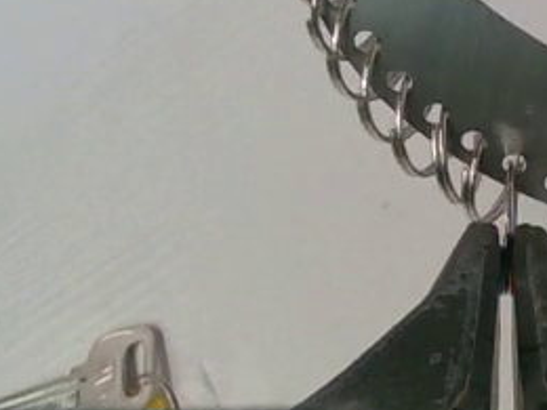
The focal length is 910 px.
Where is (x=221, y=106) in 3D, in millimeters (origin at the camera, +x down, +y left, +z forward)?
(-28, 13, 269)

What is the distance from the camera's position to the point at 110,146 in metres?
0.283

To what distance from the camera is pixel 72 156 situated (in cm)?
28.7

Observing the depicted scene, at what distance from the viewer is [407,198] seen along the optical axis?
23.4cm

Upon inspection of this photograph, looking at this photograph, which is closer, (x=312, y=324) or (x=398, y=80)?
(x=398, y=80)

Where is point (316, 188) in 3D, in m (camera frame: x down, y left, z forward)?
(-0.005, -0.012, 0.248)

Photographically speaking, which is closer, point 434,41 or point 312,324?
point 434,41

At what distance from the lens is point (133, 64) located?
0.288m

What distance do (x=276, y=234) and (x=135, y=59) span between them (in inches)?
3.03

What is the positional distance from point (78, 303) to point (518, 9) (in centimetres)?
14.4

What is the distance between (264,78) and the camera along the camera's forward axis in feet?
0.872

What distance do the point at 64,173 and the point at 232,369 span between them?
3.27 inches

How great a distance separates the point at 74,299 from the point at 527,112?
16.6cm

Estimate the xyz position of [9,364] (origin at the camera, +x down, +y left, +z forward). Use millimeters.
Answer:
(42, 68, 275)

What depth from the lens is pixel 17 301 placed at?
28.0 cm

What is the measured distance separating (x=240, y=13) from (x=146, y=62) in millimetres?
32

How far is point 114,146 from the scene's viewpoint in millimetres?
282

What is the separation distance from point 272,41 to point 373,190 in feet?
0.192

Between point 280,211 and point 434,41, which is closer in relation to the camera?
point 434,41

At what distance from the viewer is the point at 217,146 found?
266 millimetres

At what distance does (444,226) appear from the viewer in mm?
227
